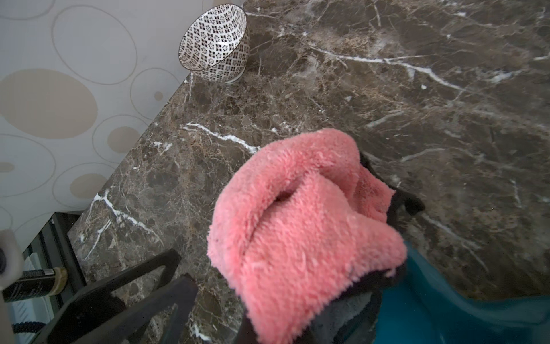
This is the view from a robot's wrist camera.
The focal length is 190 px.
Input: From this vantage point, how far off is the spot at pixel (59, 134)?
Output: 13in
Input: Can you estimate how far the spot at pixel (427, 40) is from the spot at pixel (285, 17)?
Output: 9in
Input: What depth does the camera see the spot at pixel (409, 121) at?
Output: 9in
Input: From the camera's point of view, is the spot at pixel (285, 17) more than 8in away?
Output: yes
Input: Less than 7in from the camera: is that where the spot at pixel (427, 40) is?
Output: no
